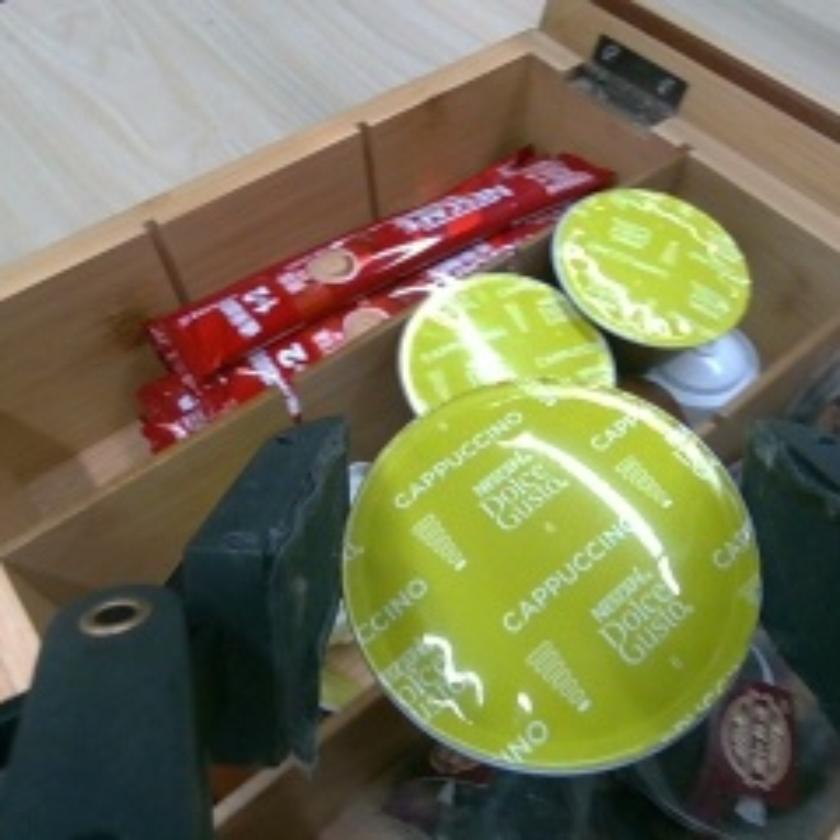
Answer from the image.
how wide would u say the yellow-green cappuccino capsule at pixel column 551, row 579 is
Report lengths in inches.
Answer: 2 inches.
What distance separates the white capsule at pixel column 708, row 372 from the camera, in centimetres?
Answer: 22 centimetres.
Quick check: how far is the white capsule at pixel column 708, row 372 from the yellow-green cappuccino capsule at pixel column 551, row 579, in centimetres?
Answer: 15 centimetres.
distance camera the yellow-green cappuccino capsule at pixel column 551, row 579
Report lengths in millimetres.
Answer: 85 millimetres.
